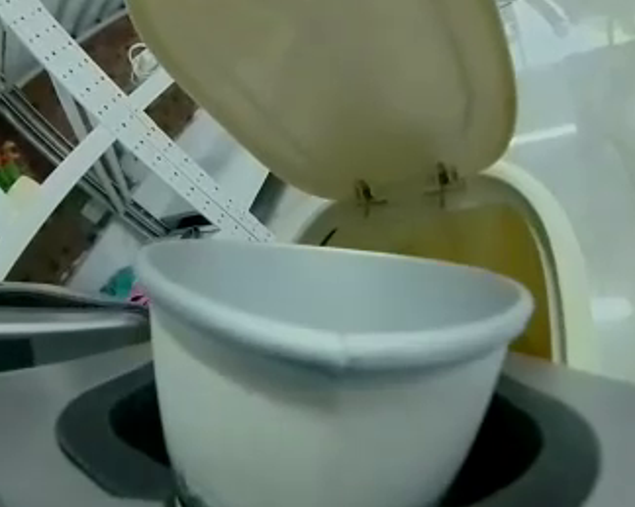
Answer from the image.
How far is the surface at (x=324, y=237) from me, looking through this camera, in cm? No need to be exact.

around 27 centimetres

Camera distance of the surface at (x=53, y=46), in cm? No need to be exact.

around 42 centimetres

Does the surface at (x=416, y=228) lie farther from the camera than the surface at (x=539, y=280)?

yes

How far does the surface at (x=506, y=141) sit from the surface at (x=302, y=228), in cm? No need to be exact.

around 18 centimetres

